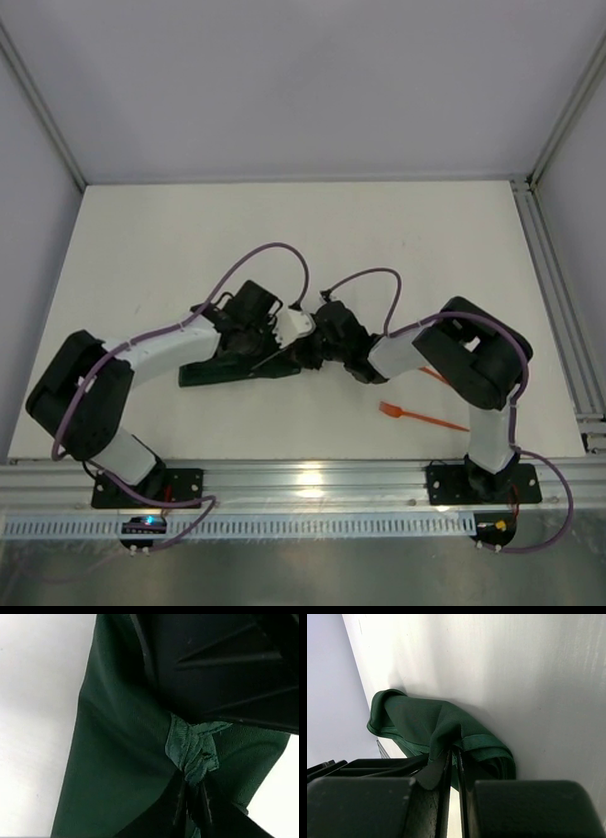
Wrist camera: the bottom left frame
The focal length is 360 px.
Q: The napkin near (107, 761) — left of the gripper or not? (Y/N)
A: Y
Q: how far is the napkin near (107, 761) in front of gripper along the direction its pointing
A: Close to 0.008 metres.
